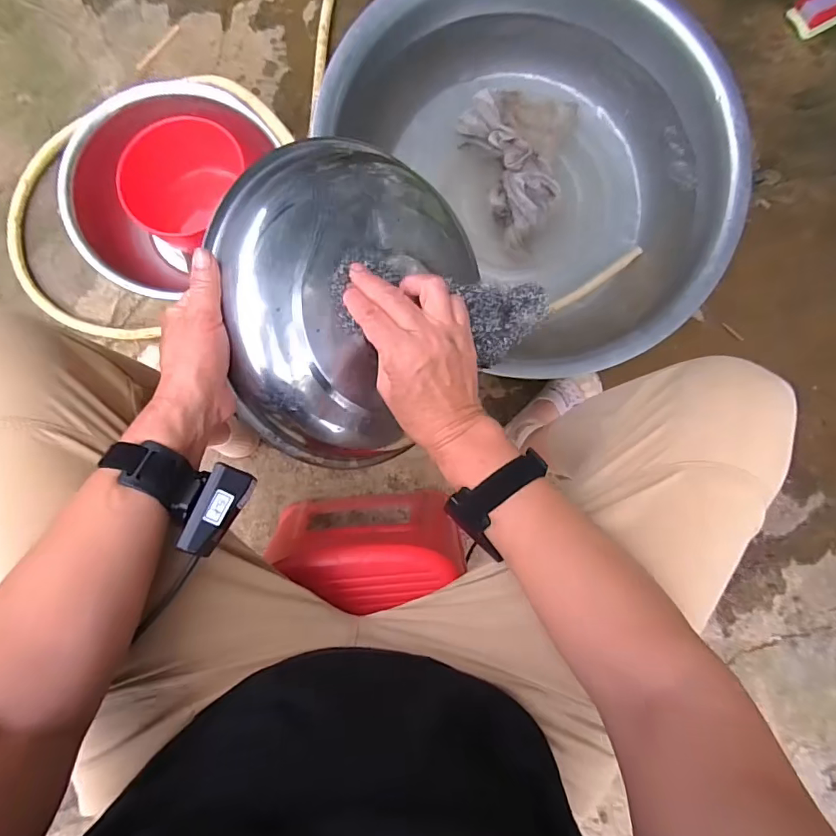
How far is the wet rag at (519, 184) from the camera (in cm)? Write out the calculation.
Endpoints: (516, 91), (516, 251)
Actual span ~ 26.7 cm
Apparent span = 251 - 91 = 160 px
Focal length ~ 490 px
Distance from the camera = focal length * actual span / apparent span = 490 * 26.7 / 160 = 81.8 cm
